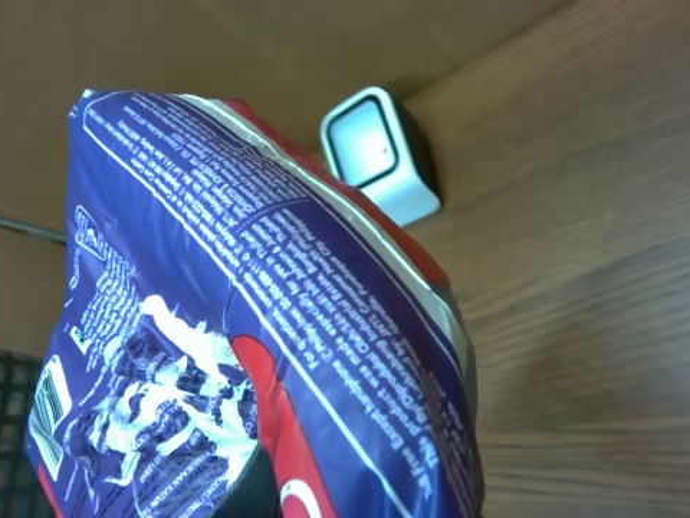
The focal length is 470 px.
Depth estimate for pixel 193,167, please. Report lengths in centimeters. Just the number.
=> 7.9
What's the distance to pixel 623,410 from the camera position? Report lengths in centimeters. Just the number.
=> 32.9
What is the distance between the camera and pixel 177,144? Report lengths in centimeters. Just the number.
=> 8.3
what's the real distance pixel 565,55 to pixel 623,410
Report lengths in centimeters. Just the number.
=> 31.5
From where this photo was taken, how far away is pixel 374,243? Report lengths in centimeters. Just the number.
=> 7.1
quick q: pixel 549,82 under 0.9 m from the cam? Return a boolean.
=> True
